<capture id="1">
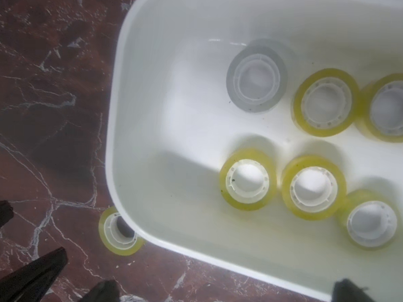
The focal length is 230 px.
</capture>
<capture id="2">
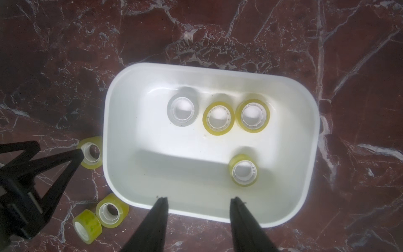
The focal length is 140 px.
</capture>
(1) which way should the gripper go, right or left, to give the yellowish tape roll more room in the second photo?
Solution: right
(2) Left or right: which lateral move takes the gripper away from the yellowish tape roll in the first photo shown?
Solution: left
